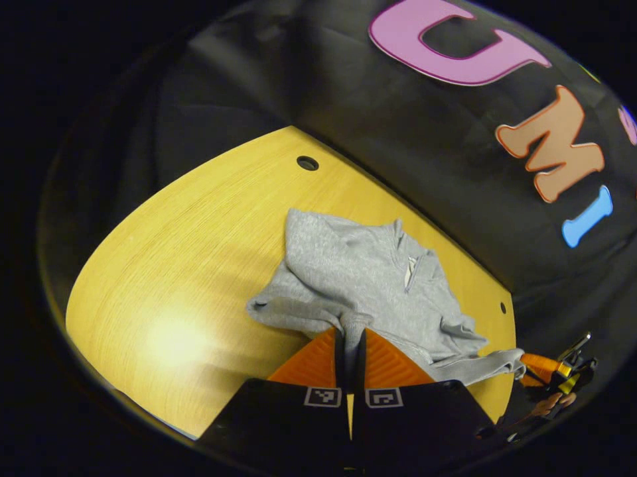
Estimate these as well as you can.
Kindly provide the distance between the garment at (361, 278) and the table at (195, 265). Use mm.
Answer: 237
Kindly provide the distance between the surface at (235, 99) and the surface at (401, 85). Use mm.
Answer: 363
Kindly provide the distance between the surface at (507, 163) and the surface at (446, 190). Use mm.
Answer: 172
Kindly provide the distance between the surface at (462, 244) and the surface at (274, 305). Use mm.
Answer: 567
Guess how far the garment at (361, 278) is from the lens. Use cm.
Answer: 30.6
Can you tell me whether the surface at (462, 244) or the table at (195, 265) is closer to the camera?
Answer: table at (195, 265)
